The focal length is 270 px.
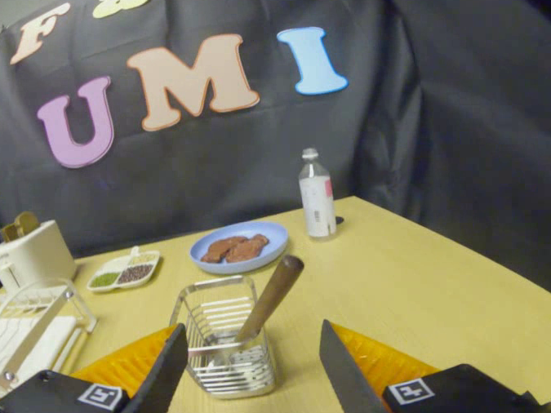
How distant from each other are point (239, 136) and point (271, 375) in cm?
70.8

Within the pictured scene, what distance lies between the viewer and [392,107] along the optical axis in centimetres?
76.6

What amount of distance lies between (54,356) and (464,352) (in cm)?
48.8

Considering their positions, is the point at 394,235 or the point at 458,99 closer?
the point at 394,235

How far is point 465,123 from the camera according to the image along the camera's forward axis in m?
0.657

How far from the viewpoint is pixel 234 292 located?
14.88 inches

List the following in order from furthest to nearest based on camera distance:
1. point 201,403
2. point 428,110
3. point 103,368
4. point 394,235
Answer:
point 428,110 > point 394,235 > point 201,403 > point 103,368

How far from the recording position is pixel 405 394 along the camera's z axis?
59 mm

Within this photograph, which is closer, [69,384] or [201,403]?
[69,384]

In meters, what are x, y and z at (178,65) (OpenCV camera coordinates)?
(-0.285, -0.505, 0.676)

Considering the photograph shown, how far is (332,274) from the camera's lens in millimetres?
389

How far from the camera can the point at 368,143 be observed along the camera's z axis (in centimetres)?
77.8

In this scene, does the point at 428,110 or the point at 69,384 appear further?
the point at 428,110

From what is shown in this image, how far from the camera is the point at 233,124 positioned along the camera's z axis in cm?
74.8

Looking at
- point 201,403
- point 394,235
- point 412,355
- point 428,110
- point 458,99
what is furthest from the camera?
point 428,110

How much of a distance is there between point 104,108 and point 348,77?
2.544 feet

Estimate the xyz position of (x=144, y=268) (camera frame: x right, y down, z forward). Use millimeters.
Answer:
(-261, 140, 473)

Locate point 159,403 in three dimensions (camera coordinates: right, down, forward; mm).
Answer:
(-46, 91, 71)

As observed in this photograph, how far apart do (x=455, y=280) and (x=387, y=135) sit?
62.1cm

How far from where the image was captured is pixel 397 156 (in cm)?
78.9

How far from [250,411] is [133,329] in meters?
0.228

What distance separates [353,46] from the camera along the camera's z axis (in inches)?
27.74

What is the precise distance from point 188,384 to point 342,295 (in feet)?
0.765
